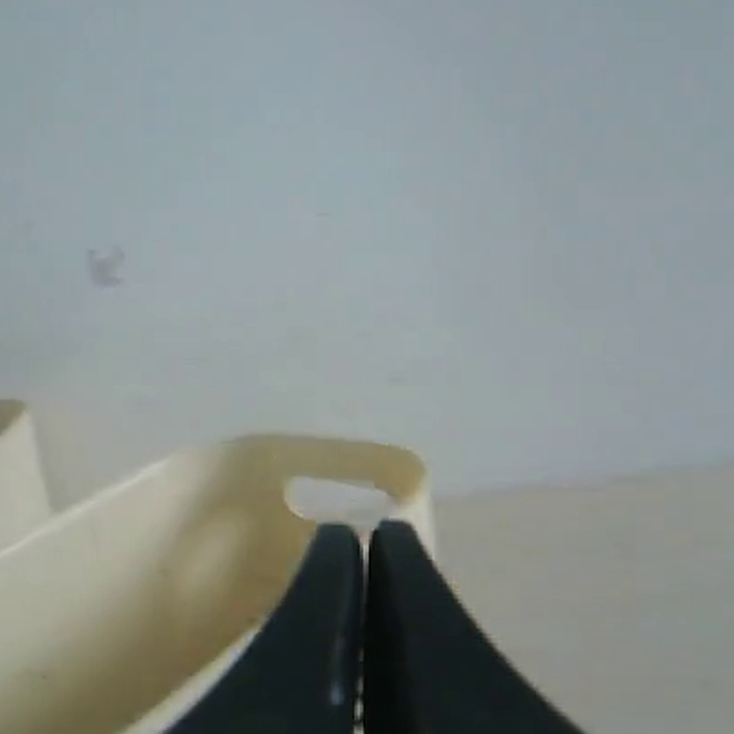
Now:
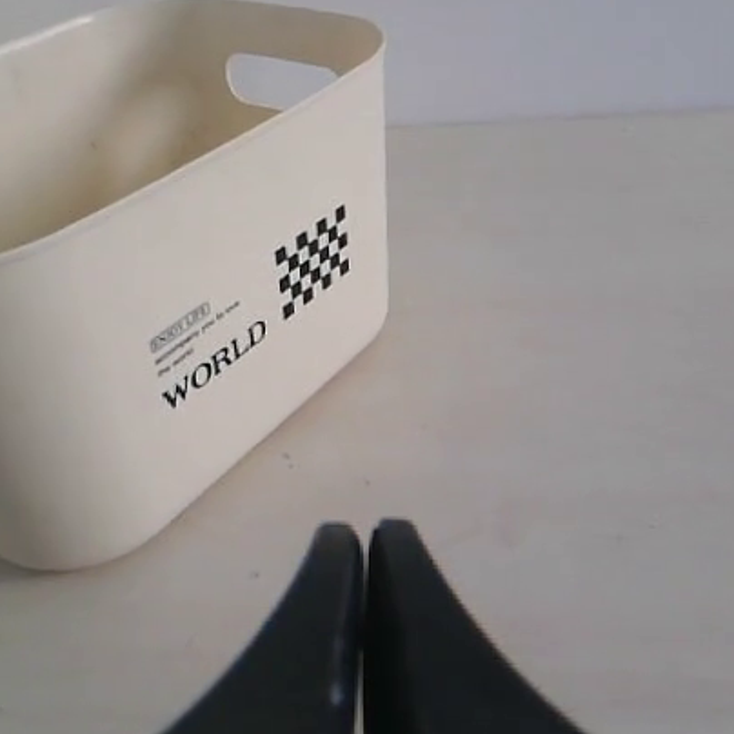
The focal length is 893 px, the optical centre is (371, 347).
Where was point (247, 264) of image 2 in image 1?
hidden
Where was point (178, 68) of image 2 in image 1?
[241, 492]
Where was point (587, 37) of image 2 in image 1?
[615, 411]
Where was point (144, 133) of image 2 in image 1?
[211, 555]
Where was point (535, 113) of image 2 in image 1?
[578, 481]
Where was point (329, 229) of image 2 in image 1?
hidden
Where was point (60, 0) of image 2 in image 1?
[135, 426]
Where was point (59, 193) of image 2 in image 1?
[131, 627]
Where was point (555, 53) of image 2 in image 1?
[587, 427]
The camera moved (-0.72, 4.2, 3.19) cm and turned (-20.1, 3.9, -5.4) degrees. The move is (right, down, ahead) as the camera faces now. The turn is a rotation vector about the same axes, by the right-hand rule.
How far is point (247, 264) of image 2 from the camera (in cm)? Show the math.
Same point in image 1: hidden, so can't triangulate
Depth by eye ≈ 33.3 cm
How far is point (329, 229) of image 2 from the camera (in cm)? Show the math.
Same point in image 1: hidden, so can't triangulate
Depth by eye ≈ 37.1 cm
